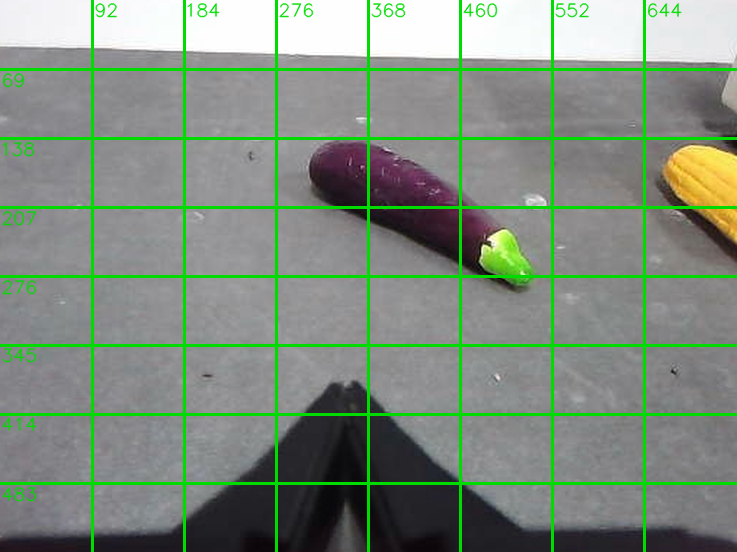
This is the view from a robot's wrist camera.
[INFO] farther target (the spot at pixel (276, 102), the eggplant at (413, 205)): the spot at pixel (276, 102)
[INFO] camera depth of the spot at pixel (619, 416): 293 mm
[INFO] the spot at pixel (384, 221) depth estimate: 415 mm
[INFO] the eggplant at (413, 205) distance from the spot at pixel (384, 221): 30 mm
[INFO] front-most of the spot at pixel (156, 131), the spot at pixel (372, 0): the spot at pixel (156, 131)
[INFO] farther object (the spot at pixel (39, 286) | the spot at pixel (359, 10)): the spot at pixel (359, 10)
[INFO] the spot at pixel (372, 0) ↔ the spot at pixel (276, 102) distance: 191 mm
